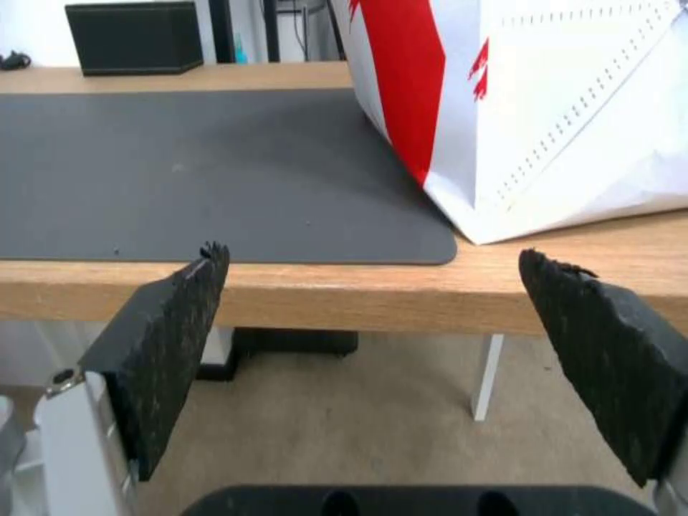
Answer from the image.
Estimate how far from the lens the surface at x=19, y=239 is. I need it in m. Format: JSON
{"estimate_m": 0.26}
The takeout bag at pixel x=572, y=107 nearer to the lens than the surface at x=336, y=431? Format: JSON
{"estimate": true}
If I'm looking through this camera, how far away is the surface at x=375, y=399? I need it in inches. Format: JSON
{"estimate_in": 43}
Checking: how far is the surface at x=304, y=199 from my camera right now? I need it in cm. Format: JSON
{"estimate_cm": 29}
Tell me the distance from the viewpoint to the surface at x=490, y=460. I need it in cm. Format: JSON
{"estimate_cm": 96}
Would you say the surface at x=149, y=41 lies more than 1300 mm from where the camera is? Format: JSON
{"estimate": false}
